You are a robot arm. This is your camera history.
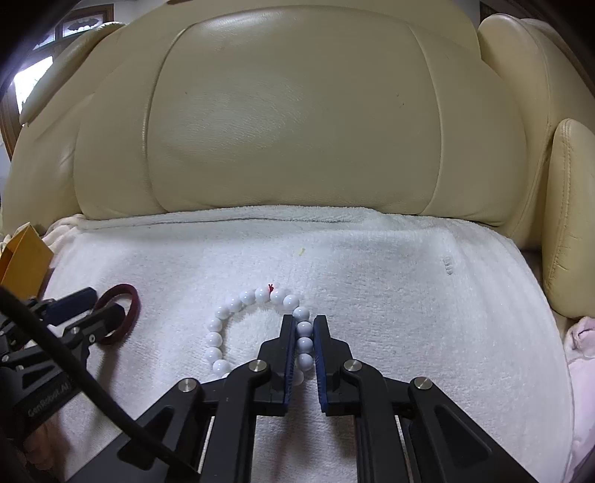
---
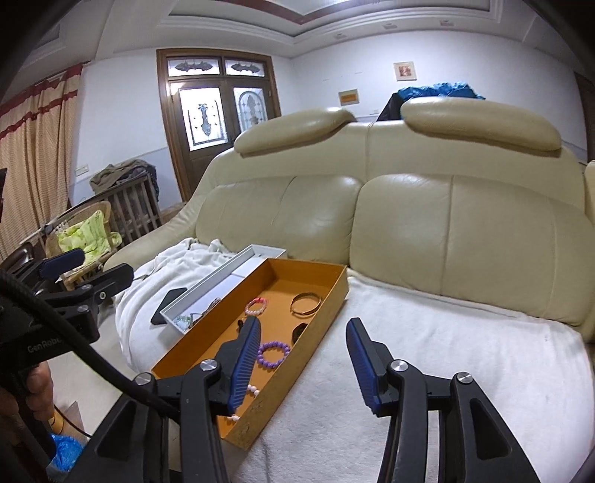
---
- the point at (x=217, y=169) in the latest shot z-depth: 106 cm
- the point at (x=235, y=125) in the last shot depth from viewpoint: 304 cm
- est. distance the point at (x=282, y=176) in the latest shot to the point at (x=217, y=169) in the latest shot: 50 cm
